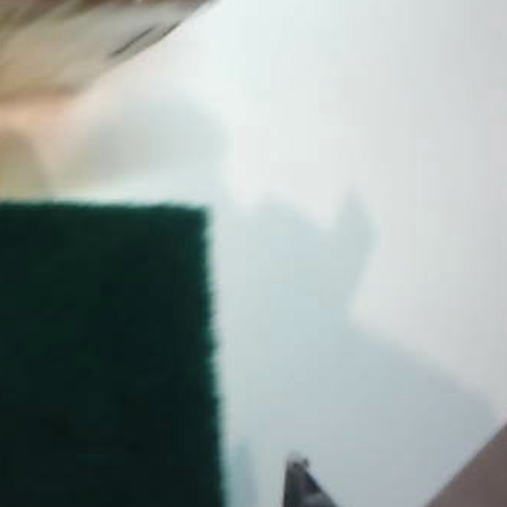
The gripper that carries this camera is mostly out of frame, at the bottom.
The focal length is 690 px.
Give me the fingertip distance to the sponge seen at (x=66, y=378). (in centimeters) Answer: ~5 cm
